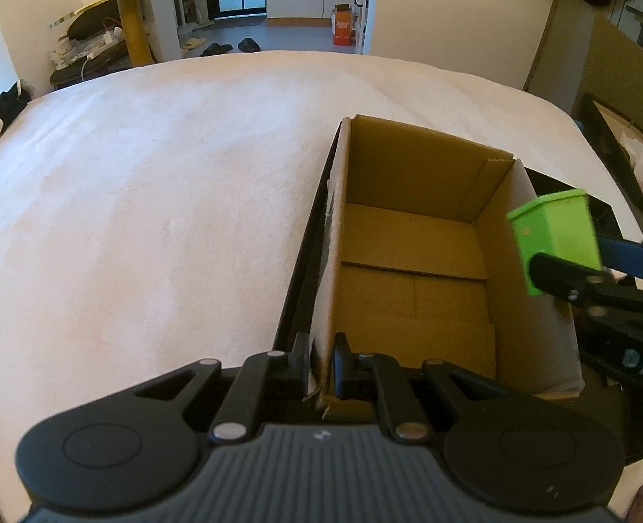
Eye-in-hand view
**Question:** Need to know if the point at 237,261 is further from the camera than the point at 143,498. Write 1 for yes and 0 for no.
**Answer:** 1

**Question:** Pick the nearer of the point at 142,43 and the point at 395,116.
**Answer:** The point at 395,116

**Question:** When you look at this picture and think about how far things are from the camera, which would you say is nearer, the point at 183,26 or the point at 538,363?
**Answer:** The point at 538,363

